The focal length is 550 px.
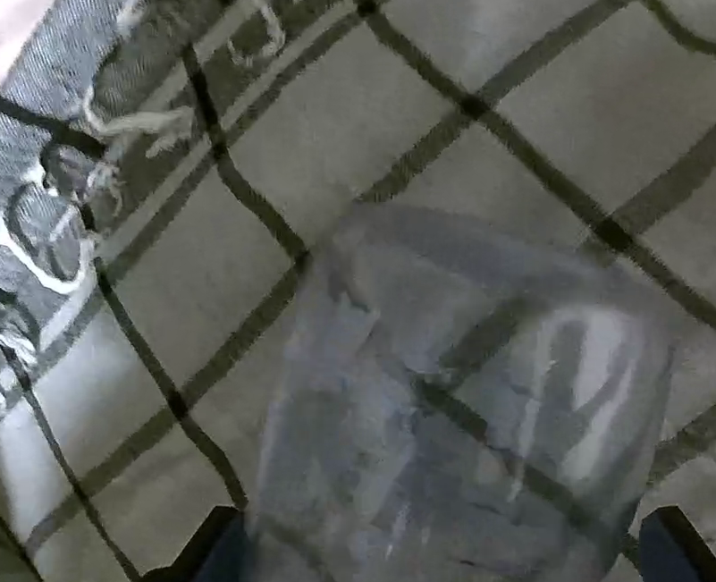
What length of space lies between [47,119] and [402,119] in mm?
116

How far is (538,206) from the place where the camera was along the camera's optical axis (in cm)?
13.1

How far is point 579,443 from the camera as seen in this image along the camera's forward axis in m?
0.085

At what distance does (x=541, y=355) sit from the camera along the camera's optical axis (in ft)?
0.285

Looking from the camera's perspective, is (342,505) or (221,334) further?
(221,334)

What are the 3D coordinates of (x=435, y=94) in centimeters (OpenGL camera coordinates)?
(2.0, 5.5, -14.5)

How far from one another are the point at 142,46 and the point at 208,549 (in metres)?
0.143

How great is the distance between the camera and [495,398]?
8.8cm

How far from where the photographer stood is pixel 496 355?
3.48 inches

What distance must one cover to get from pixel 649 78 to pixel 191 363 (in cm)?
15.5

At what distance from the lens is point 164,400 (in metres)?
0.165

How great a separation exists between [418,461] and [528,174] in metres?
0.081

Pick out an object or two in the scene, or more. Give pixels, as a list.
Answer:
- clear plastic cup (443,519)

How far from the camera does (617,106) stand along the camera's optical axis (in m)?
0.127

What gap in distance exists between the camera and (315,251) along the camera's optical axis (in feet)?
0.498

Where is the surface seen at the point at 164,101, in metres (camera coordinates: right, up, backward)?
(-0.065, 0.063, -0.166)

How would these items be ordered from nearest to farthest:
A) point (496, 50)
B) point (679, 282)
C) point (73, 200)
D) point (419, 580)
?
point (419, 580) → point (679, 282) → point (496, 50) → point (73, 200)

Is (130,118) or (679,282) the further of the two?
(130,118)
